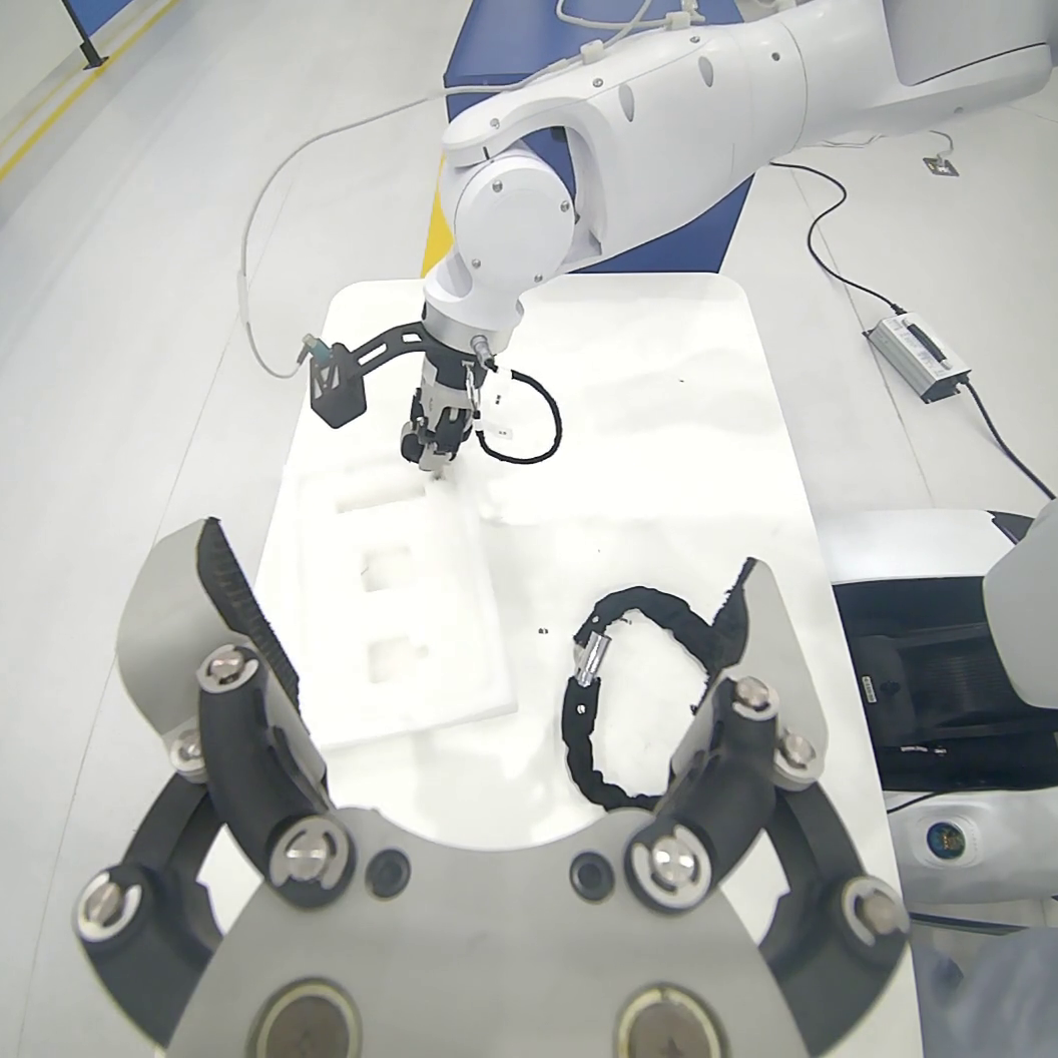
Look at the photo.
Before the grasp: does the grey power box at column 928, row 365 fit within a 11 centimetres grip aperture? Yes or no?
No.
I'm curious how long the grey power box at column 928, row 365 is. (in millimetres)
281
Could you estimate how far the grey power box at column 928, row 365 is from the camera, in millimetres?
1267
